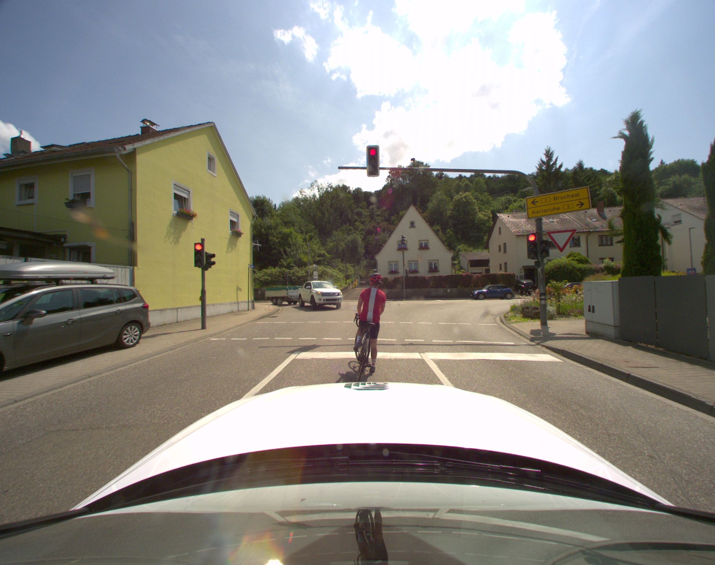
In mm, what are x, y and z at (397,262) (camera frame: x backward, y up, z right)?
(-35209, 2413, 4544)

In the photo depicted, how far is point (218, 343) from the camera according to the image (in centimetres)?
739

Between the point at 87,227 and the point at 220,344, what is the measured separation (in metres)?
7.71

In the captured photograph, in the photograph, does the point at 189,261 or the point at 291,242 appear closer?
the point at 189,261

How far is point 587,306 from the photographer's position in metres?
7.30

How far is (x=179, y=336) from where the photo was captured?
849 centimetres

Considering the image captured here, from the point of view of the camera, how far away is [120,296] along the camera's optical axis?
6.67 metres

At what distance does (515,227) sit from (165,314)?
37.5 metres

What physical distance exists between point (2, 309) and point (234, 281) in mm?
10805

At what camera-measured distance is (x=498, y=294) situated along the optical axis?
81.0ft

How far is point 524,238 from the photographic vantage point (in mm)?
33413

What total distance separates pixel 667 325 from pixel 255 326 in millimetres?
11265

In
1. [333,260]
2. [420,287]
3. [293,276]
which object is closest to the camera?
[420,287]

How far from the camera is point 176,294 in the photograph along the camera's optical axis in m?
11.1

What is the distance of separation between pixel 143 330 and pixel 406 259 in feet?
99.4

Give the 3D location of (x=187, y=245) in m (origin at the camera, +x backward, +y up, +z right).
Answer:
(-11.77, 1.52, -7.71)

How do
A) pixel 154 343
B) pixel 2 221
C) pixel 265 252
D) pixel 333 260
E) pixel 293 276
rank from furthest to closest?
pixel 333 260, pixel 265 252, pixel 293 276, pixel 2 221, pixel 154 343

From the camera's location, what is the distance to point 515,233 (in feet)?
110

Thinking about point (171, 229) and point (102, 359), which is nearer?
point (102, 359)

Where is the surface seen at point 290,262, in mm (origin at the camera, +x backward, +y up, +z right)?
(-35611, 2423, -9584)

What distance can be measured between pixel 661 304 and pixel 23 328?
11.9 meters

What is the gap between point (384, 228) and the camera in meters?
67.1

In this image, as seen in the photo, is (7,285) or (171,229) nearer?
(7,285)
